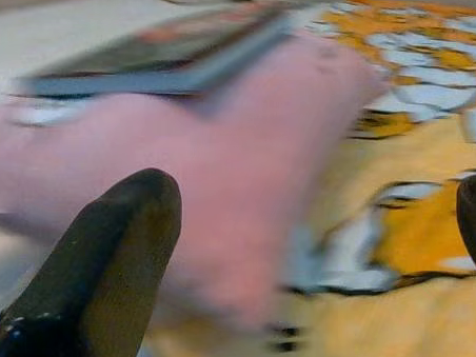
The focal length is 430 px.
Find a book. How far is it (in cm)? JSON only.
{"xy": [187, 55], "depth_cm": 27.0}
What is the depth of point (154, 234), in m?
0.087
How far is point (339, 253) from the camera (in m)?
0.307
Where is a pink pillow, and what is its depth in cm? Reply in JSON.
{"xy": [243, 147], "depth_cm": 24.9}
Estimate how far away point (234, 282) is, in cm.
19.7
